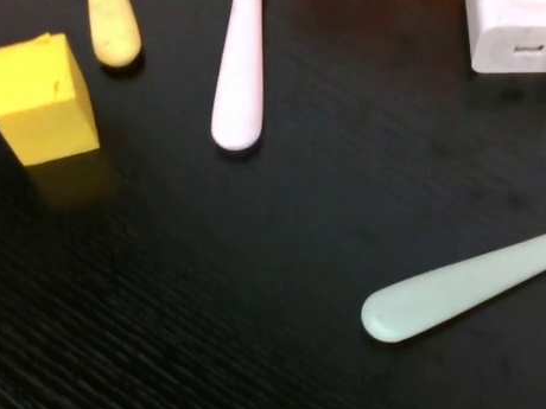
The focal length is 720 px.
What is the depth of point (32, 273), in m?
0.31
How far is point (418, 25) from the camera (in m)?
0.35
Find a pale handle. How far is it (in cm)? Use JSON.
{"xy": [239, 97], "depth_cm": 33.1}
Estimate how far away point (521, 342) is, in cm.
28.5
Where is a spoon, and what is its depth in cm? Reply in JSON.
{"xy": [418, 304], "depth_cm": 28.9}
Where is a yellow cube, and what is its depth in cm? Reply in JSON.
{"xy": [38, 100], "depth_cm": 29.9}
